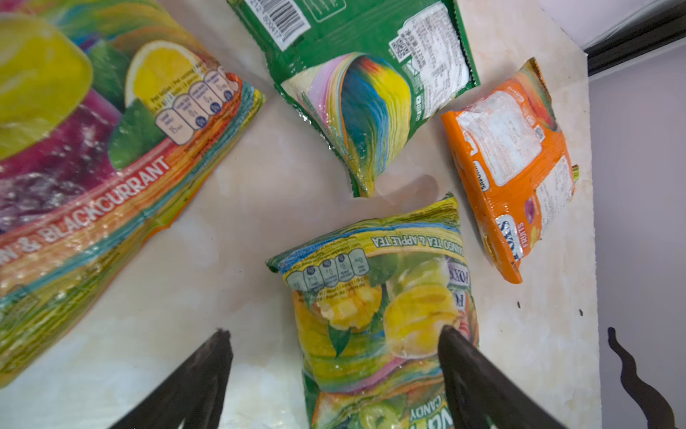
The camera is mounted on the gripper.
Operator: What two moves in the plane normal to the approach direction would put the TCP in line with the Spring Tea packet at (125, 112), in cm?
Robot: left by 7, up by 8
Operator: Along the gripper's forward direction, how far do the fingertips have left to the green packet at (370, 63), in cm? Just the number.
Robot: 9
Operator: how much do we translate the arm in the plane normal to the approach direction to target the green packet at (370, 63)
Use cm.
Robot: right by 2, up by 9
